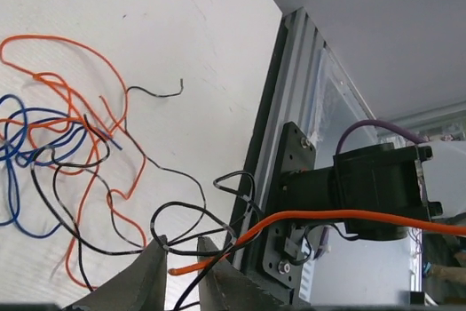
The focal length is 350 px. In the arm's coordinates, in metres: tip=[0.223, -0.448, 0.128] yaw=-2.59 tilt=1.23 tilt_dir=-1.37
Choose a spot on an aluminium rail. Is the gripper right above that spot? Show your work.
Aluminium rail: at (272, 144)
Where the gripper would land: (64, 254)
Error right in the picture: about 0.247 m
Error up in the picture: about 0.140 m
Picture right, in the arm's axes = (cos(yaw), sin(yaw)) = (cos(-2.59), sin(-2.59)) = (-0.852, -0.524)
Picture up, in the arm's axes = (-sin(yaw), cos(yaw)) = (0.524, -0.852)
Move = error right * picture right + error up * picture up = 0.247 * (-0.852, -0.524) + 0.140 * (0.524, -0.852) = (-0.137, -0.249) m
Target = tip + move = (0.223, -0.448) + (-0.137, -0.249) = (0.086, -0.697) m
Length of the move = sqrt((-0.137)^2 + (-0.249)^2) = 0.284 m
Lined up (within 0.02 m)? 0.284 >= 0.02, so no
